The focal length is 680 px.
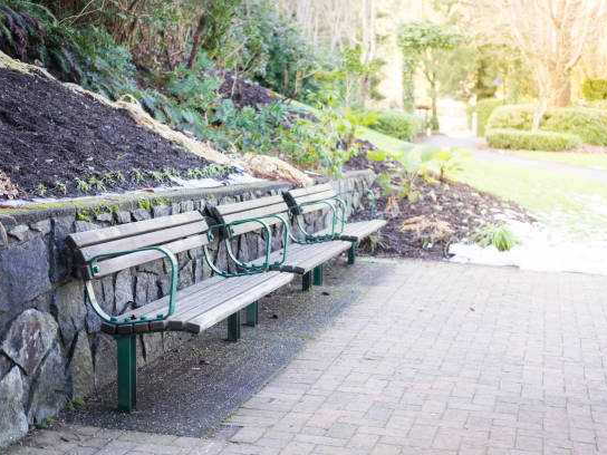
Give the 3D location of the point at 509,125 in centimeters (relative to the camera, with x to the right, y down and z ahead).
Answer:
(724, -359, 2372)

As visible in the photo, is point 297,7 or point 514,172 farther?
point 297,7

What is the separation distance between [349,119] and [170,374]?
18.6 ft

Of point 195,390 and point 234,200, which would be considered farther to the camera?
point 234,200

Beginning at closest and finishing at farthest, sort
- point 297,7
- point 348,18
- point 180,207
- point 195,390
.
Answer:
point 195,390 → point 180,207 → point 297,7 → point 348,18

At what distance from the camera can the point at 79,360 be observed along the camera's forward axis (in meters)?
3.59

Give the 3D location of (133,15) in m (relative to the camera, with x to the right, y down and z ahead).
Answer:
(-1.99, -2.49, 7.99)

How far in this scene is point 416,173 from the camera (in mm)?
9844

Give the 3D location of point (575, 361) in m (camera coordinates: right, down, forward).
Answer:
(1.81, 0.90, 4.48)

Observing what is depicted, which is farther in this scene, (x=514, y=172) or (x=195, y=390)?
(x=514, y=172)

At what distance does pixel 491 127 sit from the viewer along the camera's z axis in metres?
24.2

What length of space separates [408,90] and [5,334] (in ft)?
96.5

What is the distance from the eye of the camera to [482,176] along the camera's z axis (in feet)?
42.1

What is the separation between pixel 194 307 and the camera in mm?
3816

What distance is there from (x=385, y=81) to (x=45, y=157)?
44073mm

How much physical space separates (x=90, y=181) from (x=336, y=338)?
6.68 ft

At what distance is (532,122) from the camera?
76.4 ft

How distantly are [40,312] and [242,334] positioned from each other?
1.91 m

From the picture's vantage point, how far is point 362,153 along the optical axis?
11654 mm

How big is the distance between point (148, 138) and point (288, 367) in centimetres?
283

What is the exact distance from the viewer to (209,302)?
12.9 feet

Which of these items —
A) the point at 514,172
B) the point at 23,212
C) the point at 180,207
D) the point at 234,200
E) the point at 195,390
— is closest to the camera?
the point at 23,212

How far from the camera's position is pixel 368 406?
145 inches
